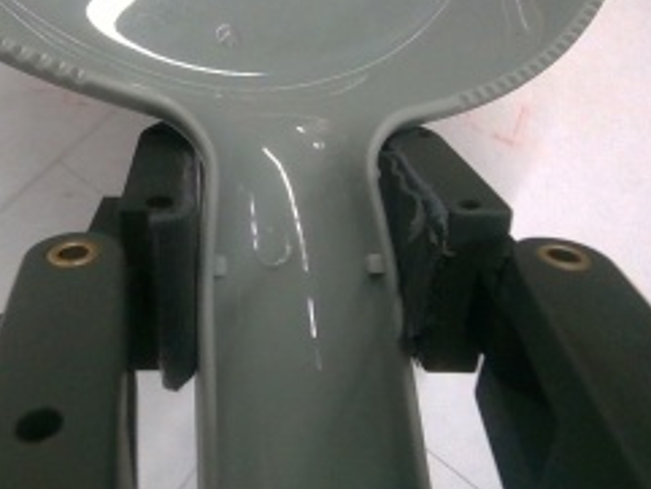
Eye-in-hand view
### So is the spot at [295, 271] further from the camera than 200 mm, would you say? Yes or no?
No

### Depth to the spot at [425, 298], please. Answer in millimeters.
It's 87 mm away.

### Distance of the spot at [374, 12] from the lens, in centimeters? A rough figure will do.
Close to 14 cm.

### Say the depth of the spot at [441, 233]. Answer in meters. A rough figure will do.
The spot at [441, 233] sits about 0.08 m away.

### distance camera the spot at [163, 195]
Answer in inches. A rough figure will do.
Somewhere near 3 in.

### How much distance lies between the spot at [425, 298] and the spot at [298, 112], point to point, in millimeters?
About 42 mm, straight-line.

